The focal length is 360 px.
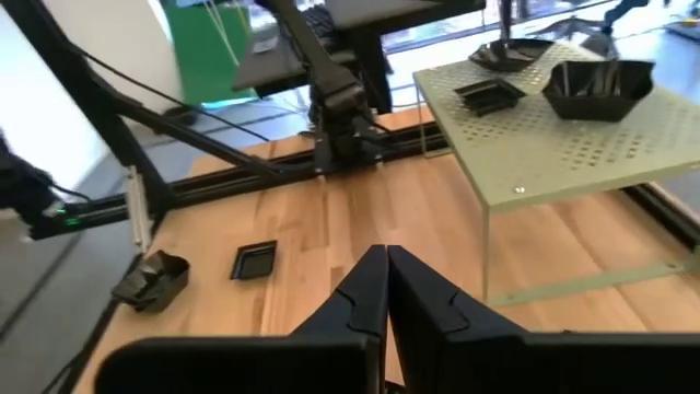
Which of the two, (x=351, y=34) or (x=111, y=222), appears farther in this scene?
(x=351, y=34)

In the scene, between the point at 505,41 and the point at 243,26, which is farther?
the point at 243,26

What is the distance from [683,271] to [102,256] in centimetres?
81.9

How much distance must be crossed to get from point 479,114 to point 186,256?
47.8 cm

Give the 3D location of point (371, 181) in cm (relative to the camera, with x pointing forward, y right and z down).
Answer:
(60.9, 2.5, -2.7)

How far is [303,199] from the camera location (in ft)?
2.00

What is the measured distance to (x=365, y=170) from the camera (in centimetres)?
63.9

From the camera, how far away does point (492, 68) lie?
0.47 meters

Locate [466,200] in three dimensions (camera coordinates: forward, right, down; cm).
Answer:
(52.3, 16.2, 0.6)

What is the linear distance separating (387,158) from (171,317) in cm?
41.9

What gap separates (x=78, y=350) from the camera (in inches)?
17.94

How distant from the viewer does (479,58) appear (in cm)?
48.6

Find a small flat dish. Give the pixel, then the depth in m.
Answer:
(489,94), 0.415 m

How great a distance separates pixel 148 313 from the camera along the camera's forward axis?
0.48 meters

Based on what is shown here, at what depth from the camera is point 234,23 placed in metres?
2.74

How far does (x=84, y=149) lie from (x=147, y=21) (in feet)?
3.69

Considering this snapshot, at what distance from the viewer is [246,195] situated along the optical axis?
0.66m

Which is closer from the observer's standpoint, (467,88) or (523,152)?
(523,152)
